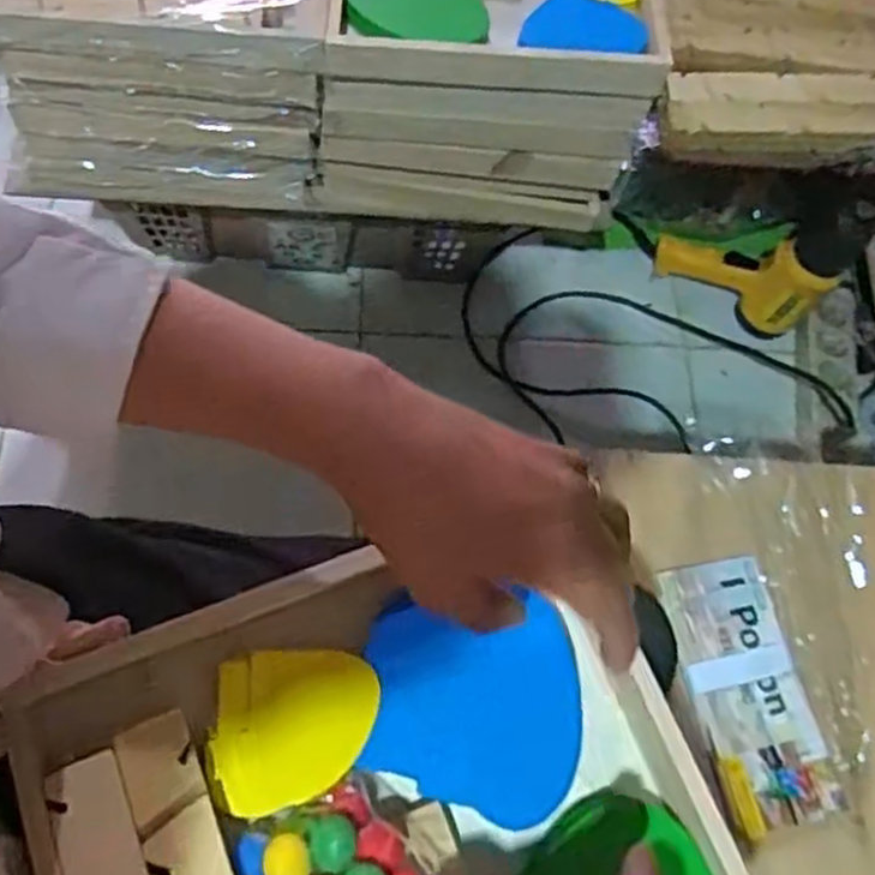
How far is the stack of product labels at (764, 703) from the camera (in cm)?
60.6
